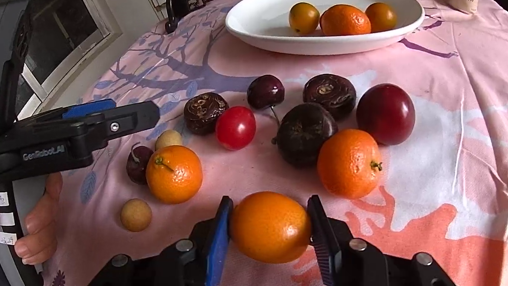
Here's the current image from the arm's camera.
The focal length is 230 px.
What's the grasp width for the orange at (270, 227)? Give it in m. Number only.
0.04
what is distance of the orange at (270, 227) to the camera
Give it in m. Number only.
0.09
